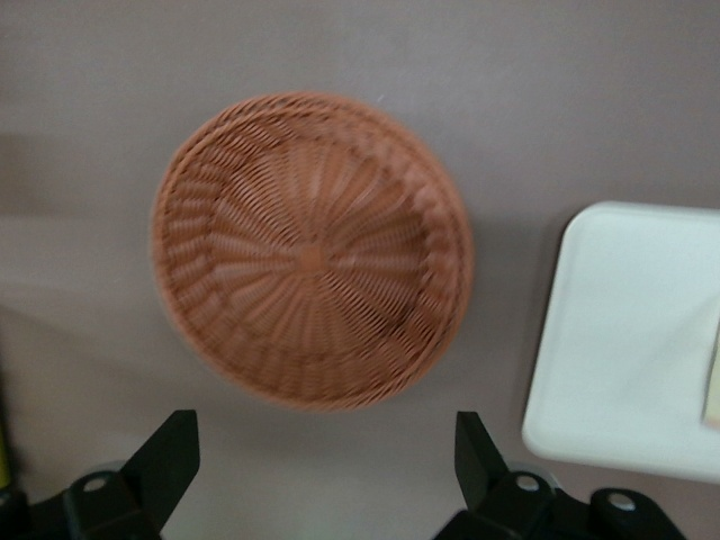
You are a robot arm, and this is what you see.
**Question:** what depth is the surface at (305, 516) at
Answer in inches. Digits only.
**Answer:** 21.5

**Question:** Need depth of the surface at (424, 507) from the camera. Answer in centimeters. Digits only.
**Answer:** 51.6

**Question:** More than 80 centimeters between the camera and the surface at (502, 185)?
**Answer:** no

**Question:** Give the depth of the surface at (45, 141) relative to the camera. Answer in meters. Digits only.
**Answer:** 0.444

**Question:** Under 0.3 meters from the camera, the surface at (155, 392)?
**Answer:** no

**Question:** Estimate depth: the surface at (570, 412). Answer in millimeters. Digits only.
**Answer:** 452

